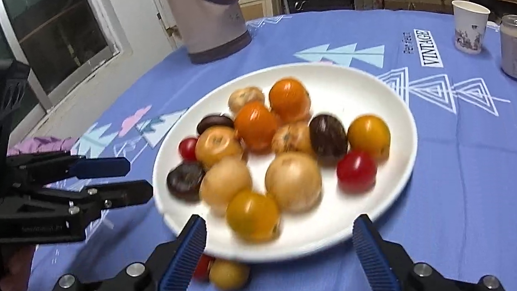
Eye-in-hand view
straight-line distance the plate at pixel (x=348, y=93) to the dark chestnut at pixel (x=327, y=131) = 4 inches
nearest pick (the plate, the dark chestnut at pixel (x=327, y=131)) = the dark chestnut
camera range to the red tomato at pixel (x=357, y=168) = 7 inches
